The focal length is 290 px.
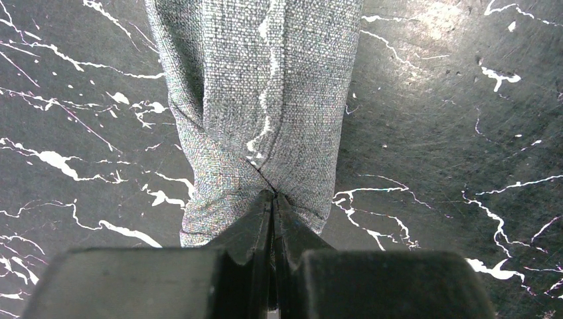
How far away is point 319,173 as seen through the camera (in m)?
0.133

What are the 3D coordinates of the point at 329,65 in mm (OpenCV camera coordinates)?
(21, -39, 115)

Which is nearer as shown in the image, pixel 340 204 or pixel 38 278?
pixel 340 204

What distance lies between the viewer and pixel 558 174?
5.21 inches

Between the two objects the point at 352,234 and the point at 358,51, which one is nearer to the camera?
the point at 358,51

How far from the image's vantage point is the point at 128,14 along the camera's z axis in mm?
139

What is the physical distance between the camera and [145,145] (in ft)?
0.541

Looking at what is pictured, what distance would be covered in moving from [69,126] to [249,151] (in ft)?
0.398

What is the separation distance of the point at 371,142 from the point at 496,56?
62 millimetres

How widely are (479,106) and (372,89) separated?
1.88 inches

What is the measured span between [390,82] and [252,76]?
64 millimetres

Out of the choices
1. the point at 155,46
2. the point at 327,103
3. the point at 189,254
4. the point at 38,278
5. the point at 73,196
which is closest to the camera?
the point at 189,254

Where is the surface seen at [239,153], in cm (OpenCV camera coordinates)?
(-1.6, -0.4, 12.6)

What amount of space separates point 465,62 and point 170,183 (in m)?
0.163

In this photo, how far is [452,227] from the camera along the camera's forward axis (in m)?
0.151

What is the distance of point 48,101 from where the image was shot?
165 millimetres

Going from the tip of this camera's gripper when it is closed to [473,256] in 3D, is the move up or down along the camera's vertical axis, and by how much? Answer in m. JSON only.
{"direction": "down", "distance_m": 0.034}

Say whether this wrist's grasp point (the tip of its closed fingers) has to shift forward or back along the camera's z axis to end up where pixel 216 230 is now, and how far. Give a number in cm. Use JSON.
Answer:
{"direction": "back", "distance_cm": 1.8}

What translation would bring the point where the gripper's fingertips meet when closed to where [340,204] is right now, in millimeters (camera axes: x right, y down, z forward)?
(37, 5, 8)

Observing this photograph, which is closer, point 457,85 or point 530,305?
point 457,85

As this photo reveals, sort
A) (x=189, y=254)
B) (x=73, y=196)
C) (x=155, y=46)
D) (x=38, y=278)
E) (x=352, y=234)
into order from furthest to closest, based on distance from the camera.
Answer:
1. (x=38, y=278)
2. (x=73, y=196)
3. (x=352, y=234)
4. (x=155, y=46)
5. (x=189, y=254)

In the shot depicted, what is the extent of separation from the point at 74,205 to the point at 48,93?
7.5 centimetres

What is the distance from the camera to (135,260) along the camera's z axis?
3.3 cm

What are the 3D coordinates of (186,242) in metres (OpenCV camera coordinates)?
(-0.042, 0.038, 0.135)

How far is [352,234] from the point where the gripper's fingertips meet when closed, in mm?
54

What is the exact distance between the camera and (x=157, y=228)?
187mm

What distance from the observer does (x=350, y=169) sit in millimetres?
149
